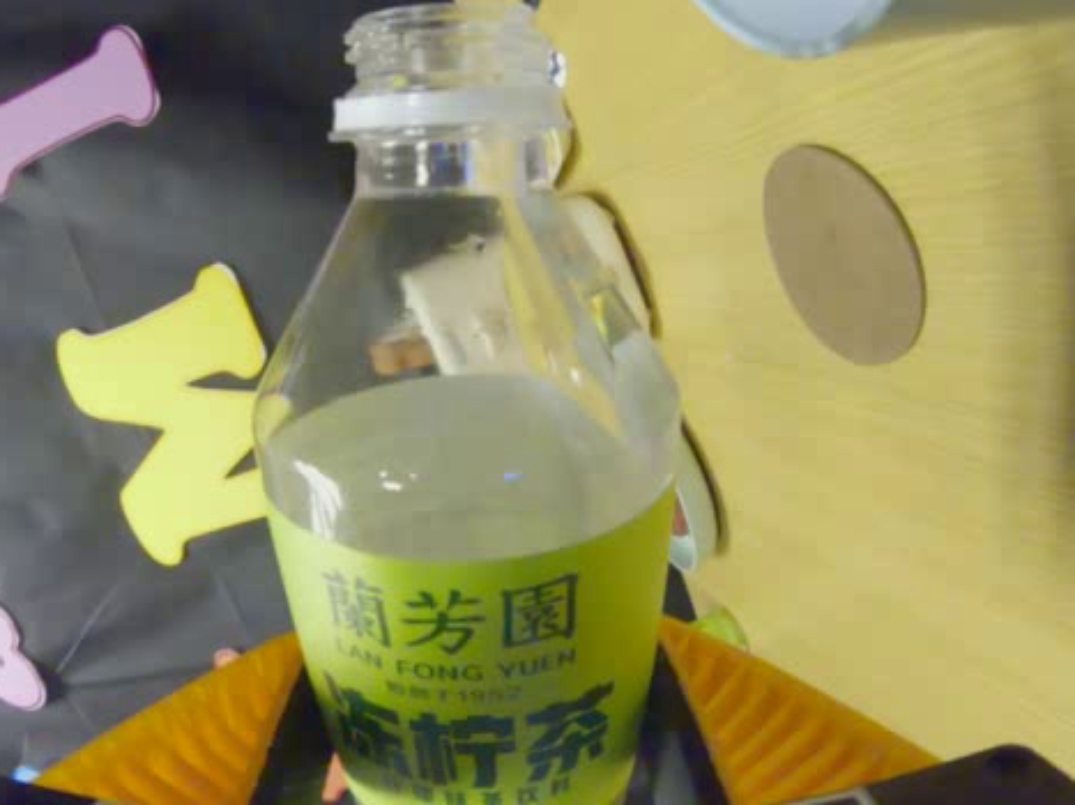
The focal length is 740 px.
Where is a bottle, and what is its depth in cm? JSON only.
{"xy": [461, 408], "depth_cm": 8.5}
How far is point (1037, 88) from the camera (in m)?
0.146
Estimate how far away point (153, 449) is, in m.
0.834
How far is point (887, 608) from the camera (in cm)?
36.7
